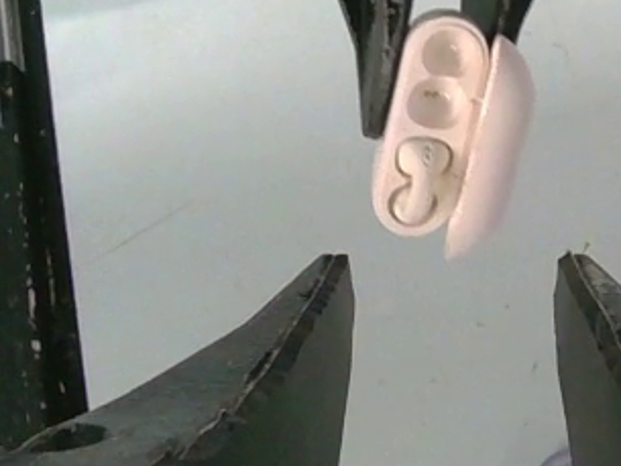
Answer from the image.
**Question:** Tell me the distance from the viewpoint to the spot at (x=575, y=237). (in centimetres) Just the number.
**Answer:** 49

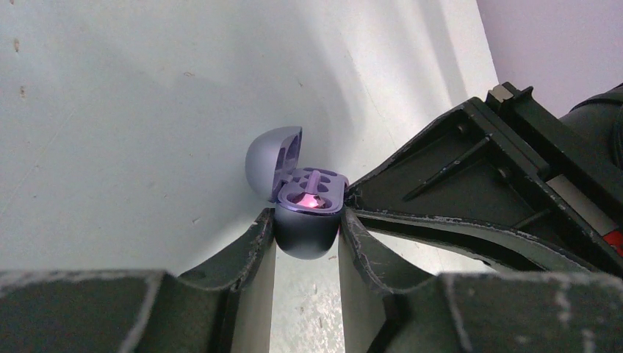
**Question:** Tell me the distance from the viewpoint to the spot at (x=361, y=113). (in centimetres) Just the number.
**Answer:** 24

